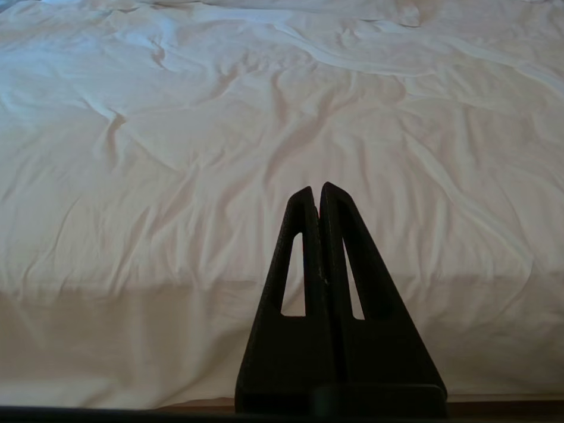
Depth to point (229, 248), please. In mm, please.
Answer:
403 millimeters from the camera.
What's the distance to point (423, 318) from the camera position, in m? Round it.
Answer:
Depth: 0.40 meters.
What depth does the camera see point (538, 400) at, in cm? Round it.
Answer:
Estimated at 49 centimeters.
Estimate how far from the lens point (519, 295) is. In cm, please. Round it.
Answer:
That's 39 centimeters.
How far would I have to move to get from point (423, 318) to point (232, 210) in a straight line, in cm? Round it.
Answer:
approx 24 centimeters
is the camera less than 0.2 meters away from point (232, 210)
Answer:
No
